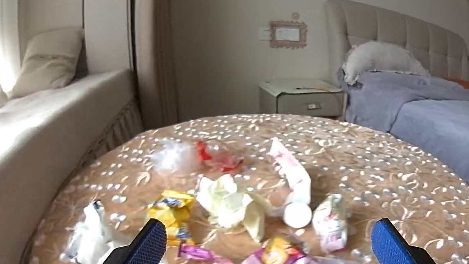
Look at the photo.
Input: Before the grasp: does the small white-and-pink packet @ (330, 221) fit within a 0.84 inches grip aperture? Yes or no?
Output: no
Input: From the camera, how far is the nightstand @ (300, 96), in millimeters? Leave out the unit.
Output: 1452
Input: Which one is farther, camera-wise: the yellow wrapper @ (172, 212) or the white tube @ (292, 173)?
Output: white tube
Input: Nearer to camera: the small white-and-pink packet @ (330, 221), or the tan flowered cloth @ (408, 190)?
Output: small white-and-pink packet
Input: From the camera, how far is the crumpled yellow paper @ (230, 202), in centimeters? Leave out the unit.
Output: 25.4
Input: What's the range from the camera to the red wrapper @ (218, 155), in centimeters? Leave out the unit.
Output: 41.4
